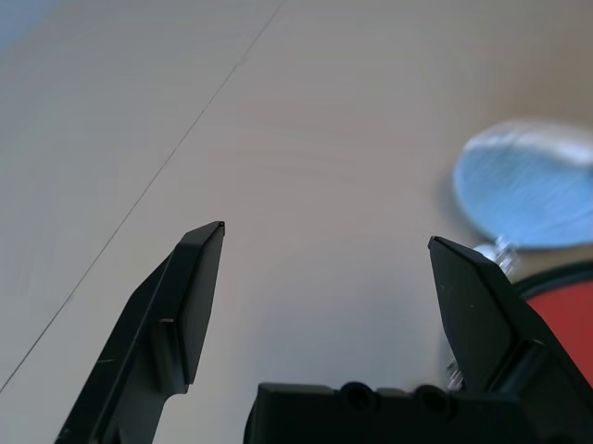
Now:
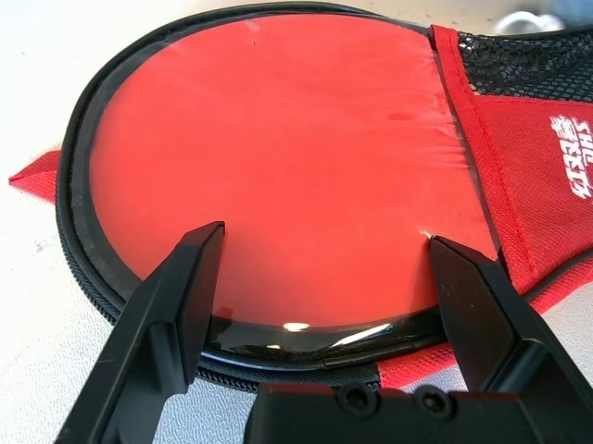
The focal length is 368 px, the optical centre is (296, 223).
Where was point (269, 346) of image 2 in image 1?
out of view
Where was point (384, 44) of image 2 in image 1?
out of view
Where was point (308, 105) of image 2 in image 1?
out of view
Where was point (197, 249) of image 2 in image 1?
on the gripper
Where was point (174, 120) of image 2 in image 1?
hidden
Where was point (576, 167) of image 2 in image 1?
out of view
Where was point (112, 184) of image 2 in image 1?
out of view
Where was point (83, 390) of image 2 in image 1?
on the gripper
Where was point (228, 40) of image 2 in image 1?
out of view
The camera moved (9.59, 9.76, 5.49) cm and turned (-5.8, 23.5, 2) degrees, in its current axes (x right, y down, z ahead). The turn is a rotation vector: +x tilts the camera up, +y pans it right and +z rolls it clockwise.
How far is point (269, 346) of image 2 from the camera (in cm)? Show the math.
In image 1: out of view, so can't triangulate
Estimated depth ≈ 10.8 cm
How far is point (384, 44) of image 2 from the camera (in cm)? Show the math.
In image 1: out of view, so can't triangulate
Estimated depth ≈ 16.5 cm
